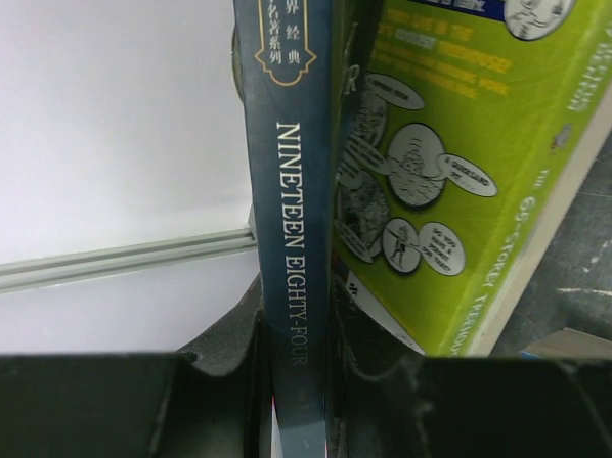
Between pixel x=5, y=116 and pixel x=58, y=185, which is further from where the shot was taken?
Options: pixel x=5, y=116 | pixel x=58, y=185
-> pixel x=58, y=185
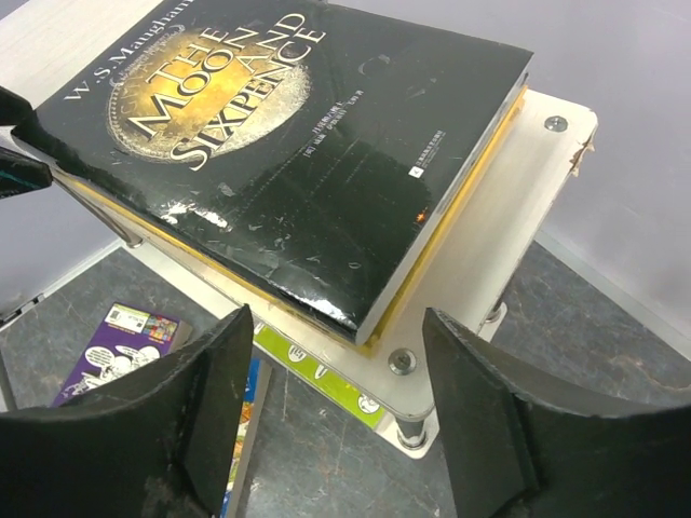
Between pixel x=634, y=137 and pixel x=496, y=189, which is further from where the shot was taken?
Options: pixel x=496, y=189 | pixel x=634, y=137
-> pixel x=634, y=137
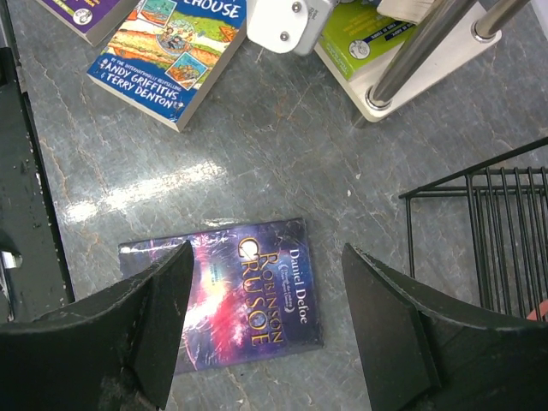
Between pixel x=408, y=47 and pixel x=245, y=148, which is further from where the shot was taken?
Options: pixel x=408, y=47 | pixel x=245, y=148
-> pixel x=245, y=148
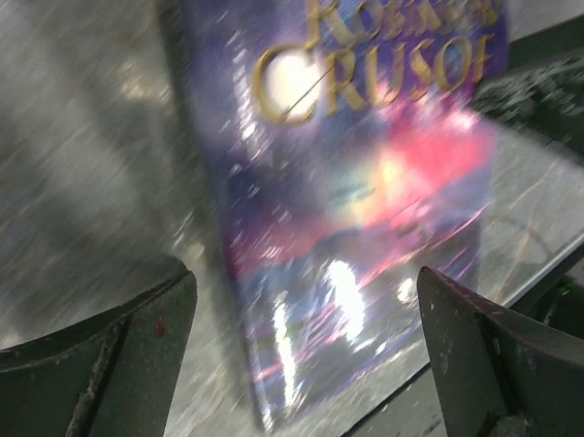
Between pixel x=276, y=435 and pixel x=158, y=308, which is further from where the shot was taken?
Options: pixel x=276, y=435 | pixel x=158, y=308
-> pixel x=276, y=435
